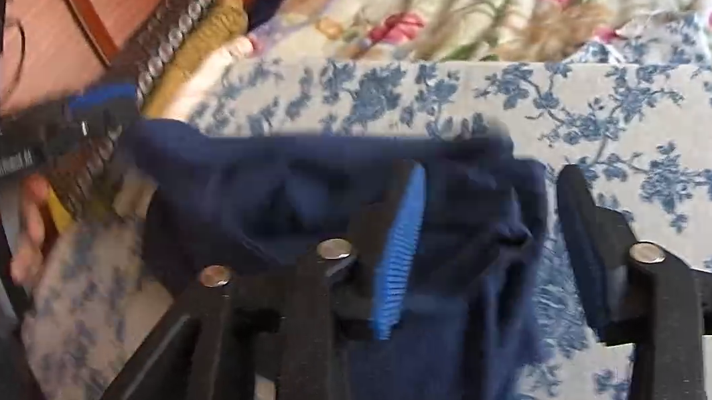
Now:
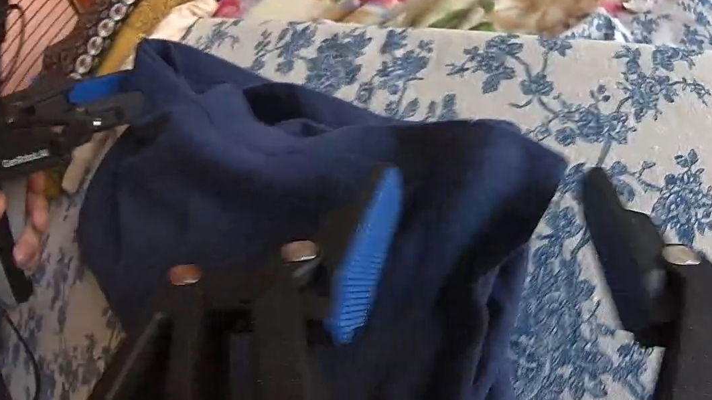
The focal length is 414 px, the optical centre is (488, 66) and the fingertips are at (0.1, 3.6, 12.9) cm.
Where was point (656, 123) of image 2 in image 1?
[641, 123]
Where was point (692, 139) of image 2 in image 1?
[670, 133]
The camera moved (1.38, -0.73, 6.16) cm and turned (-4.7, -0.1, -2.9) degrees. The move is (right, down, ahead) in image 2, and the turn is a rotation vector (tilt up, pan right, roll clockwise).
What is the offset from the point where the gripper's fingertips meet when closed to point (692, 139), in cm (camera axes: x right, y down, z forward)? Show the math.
In image 1: (670, 133)
Lens distortion: noticeable, but triangulation still works here
Corrected for the turn = (670, 133) rotated by (4.7, 0.1, 2.9) degrees = (666, 108)
Disparity in y = 108 − 139 = -31 px
Pixels from centre = 108 − 66 = 42 px
Depth = (focal length × move down − pixels from centre × move ahead) ÷ disparity = (414 × (-0.73) − 42 × 6.16) ÷ (-31) = (-302.22 − 258.72) ÷ (-31) = -560.94 ÷ (-31) = 18.1 cm
Right of the camera ≈ 9.9 cm
Down from the camera ≈ 3.5 cm
From the fingertips = (right, down, depth) − fingertips = (9.9, 3.5, 18.1) − (0.1, 3.6, 12.9) = (9.8, -0.1, 5.2) cm
Is that point where the fingertips would close? no
